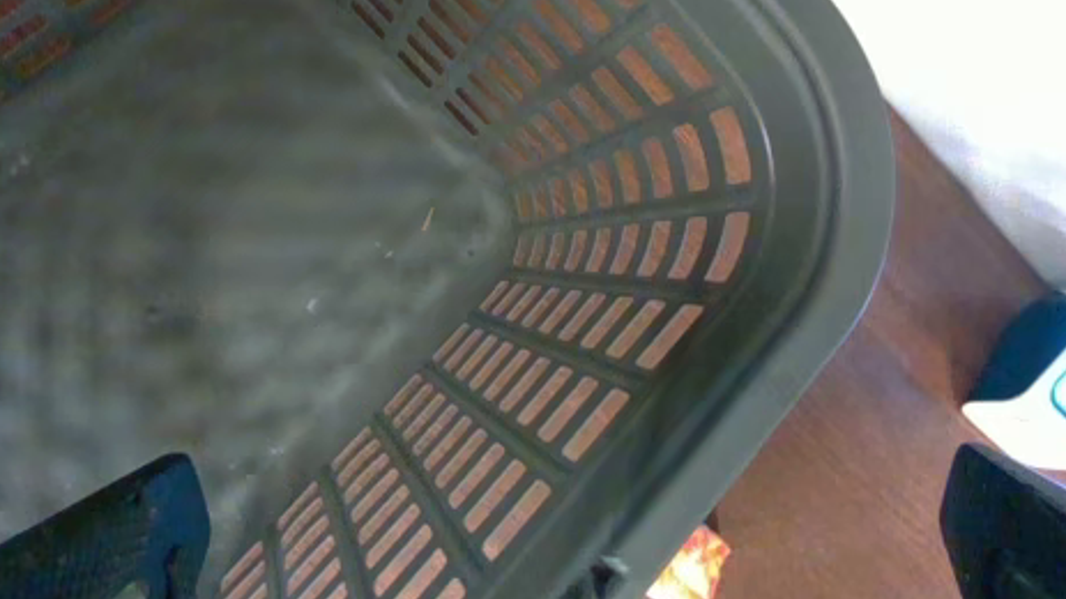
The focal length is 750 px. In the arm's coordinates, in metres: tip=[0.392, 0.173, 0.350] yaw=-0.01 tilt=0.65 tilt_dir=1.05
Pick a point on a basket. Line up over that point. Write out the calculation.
Basket: pixel (371, 171)
Spot straight below the gripper: (363, 344)
Error right in the image ≈ 0.001 m
Error up in the image ≈ 0.095 m
Image right, in the arm's axes = (cos(yaw), sin(yaw)) = (cos(-0.01), sin(-0.01)) = (1.000, -0.010)
Image up, in the arm's axes = (-sin(yaw), cos(yaw)) = (0.010, 1.000)
Move = error right × image right + error up × image up = 0.001 × (1.000, -0.010) + 0.095 × (0.010, 1.000) = (0.002, 0.095) m
Goal = tip + move = (0.392, 0.173) + (0.002, 0.095) = (0.394, 0.268) m
Distance to move = √(0.002² + 0.095²) = 0.095 m
Lined up already (within 0.02 m)? 0.095 ≥ 0.02, so no
